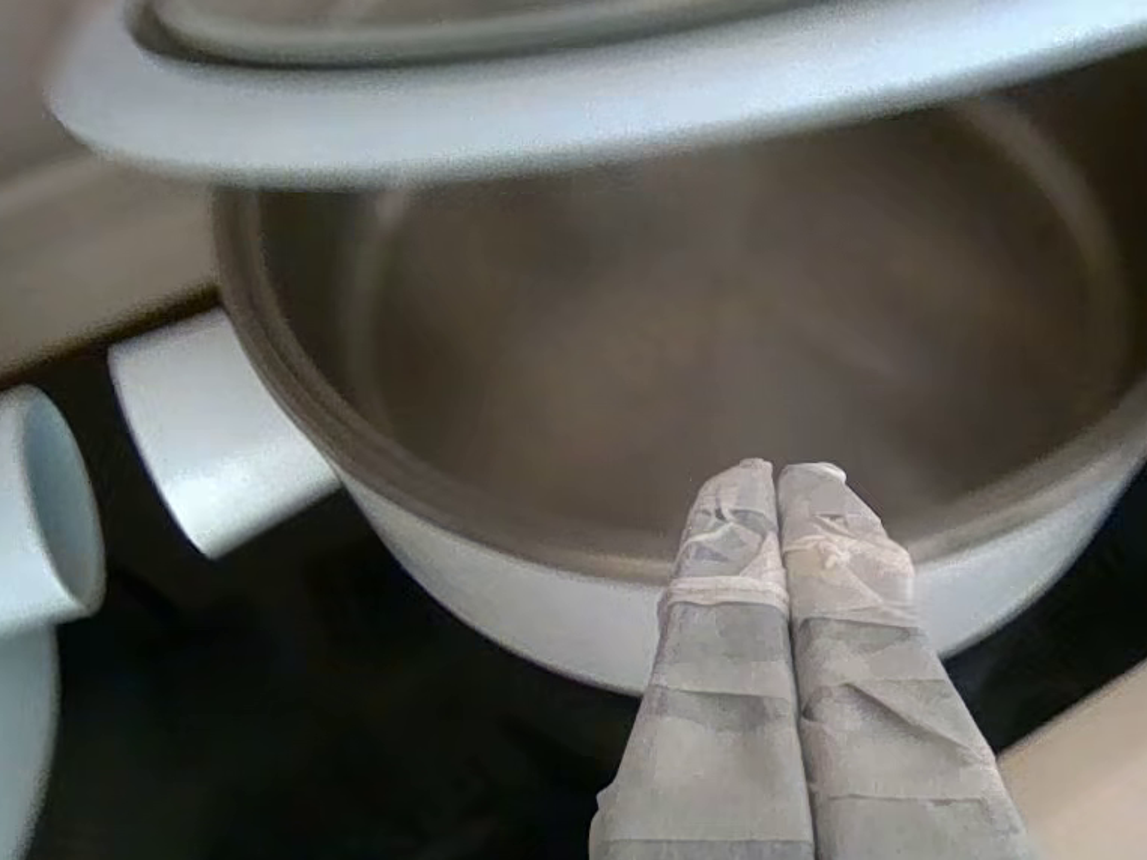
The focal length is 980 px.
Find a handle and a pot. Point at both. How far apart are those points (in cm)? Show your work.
Handle: pixel (241, 471), depth ≈ 27.6 cm
Pot: pixel (914, 295), depth ≈ 40.1 cm
Offset across the image ≈ 23.5 cm
Depth offset = 40.1 − 27.6 = 12.5 cm
Total distance = √(offset across the image² + depth offset²) = √(23.5² + 12.5²) = 26.6 cm
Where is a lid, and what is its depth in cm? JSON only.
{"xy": [241, 92], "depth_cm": 16.9}
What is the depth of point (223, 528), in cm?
27.7
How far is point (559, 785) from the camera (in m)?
0.325
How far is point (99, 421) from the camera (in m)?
0.395
